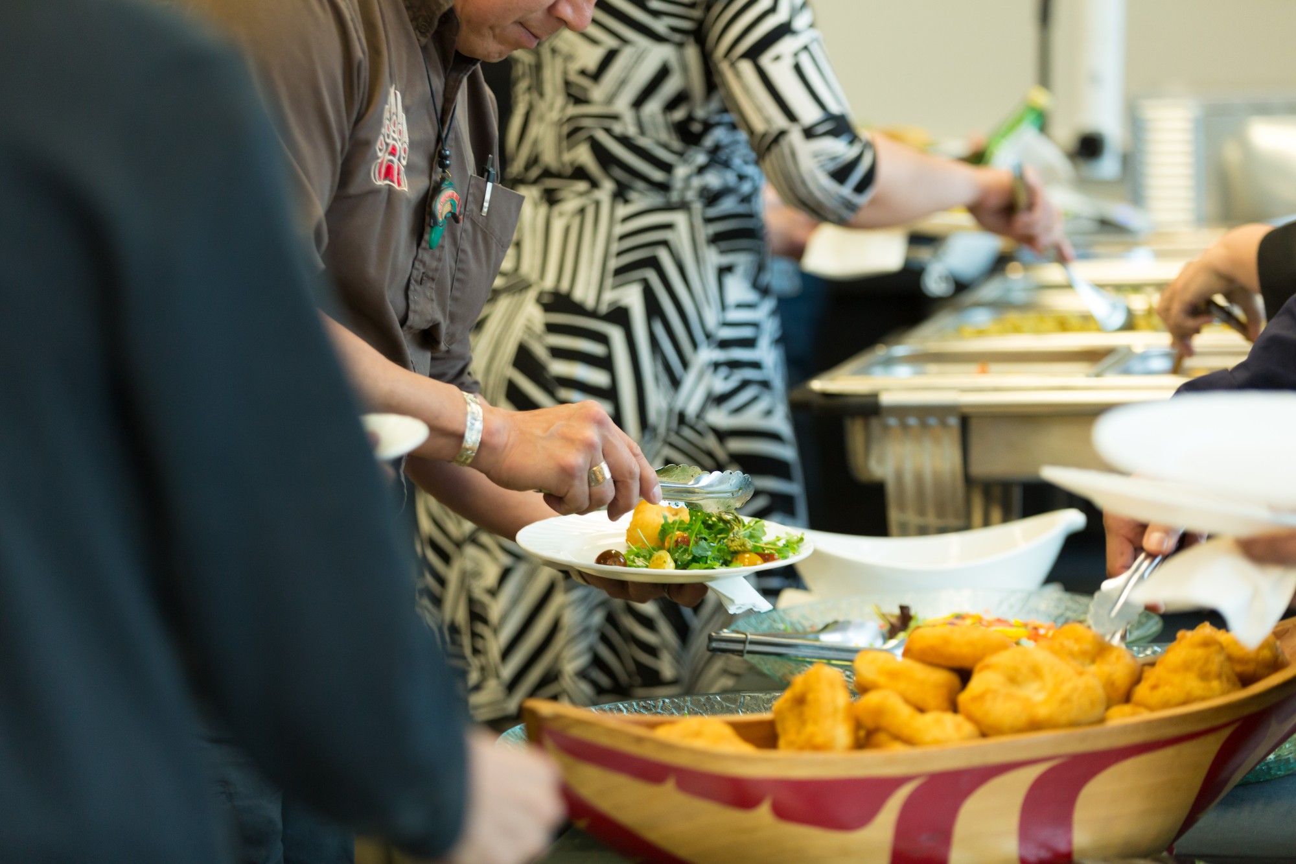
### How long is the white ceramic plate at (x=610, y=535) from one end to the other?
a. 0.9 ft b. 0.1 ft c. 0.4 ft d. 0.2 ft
a

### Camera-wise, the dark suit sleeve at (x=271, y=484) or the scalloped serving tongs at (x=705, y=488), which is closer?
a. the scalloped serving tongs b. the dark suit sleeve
b

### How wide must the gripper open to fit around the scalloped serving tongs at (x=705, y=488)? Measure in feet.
0.1 ft.

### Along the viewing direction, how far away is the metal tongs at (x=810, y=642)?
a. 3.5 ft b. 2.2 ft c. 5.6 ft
c

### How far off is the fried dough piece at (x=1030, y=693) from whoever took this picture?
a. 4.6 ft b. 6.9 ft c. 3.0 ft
a

